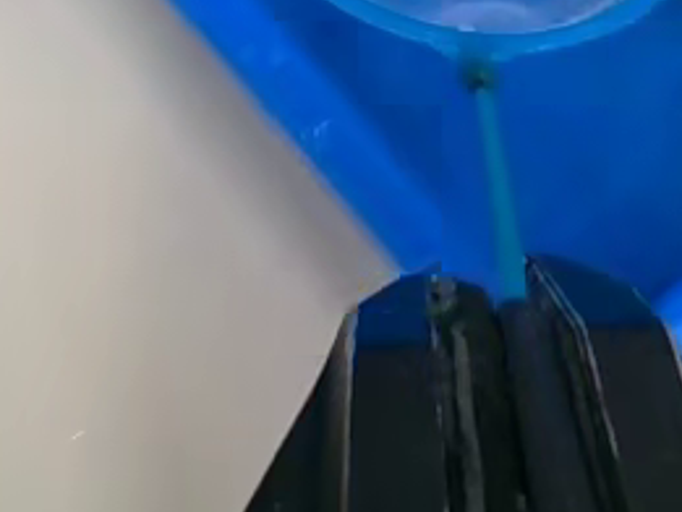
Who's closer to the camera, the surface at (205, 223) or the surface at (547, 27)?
The surface at (547, 27)

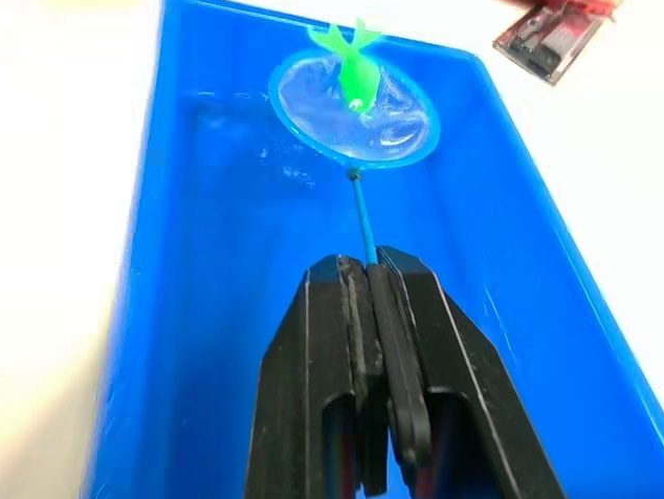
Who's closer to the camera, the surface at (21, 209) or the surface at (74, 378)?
The surface at (74, 378)

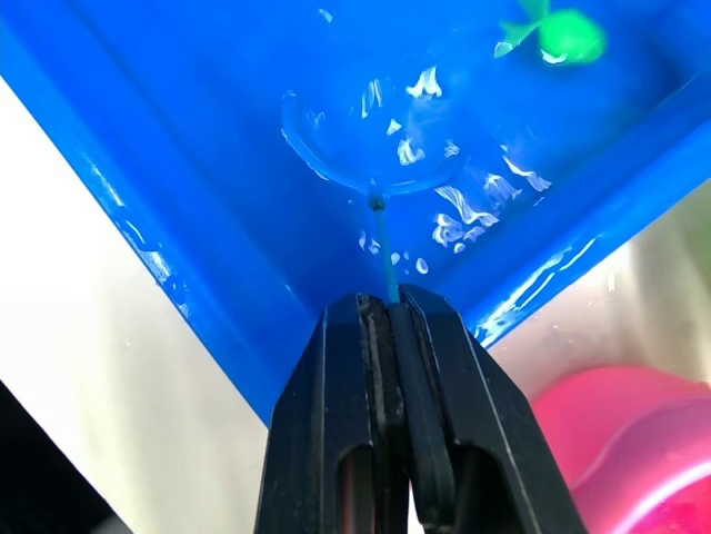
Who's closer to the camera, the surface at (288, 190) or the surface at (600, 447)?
The surface at (600, 447)

